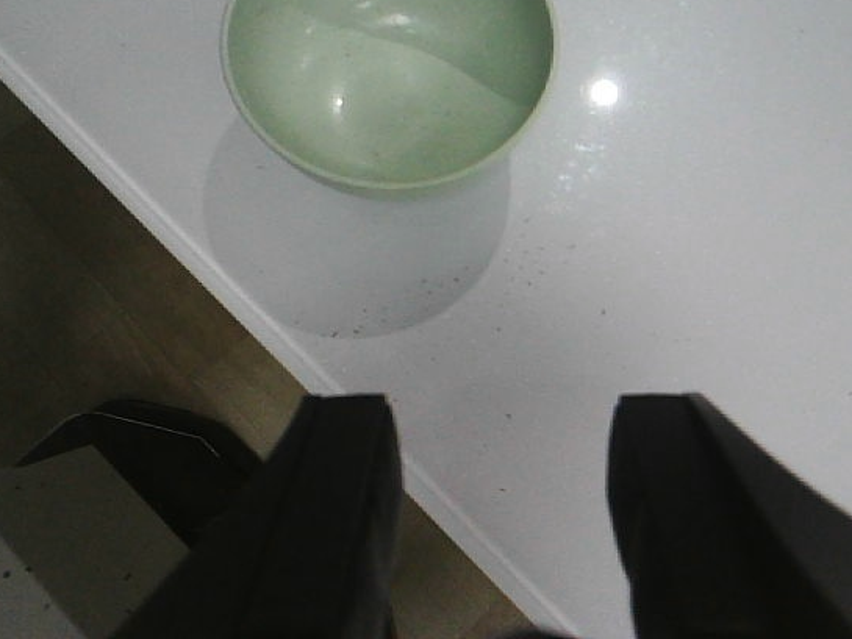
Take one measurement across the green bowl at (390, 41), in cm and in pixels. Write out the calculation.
Physical span ~ 12.1 cm
Edge pixels: (225, 47), (552, 47)
Span in pixels = 552 - 225 = 327 px
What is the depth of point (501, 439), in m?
0.306
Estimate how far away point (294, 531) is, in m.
0.080
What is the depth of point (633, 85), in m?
0.365
